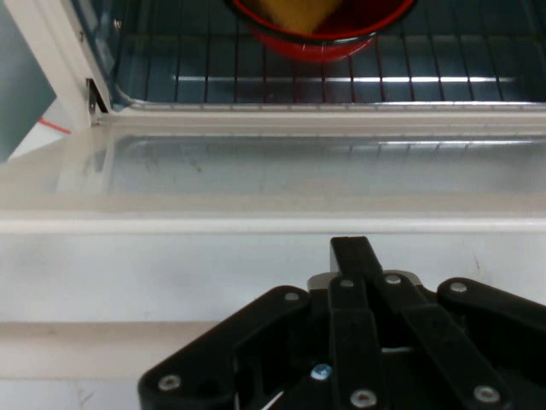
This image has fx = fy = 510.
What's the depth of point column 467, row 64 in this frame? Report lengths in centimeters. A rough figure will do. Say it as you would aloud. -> Forty-six centimetres.
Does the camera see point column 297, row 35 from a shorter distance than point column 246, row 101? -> Yes.
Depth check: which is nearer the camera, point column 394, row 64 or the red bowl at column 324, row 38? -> The red bowl at column 324, row 38.
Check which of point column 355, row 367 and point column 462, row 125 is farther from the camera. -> Point column 462, row 125.
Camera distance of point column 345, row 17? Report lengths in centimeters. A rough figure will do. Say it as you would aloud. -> Thirty-nine centimetres.
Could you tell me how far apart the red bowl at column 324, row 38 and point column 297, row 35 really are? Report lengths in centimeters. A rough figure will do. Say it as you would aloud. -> Two centimetres.
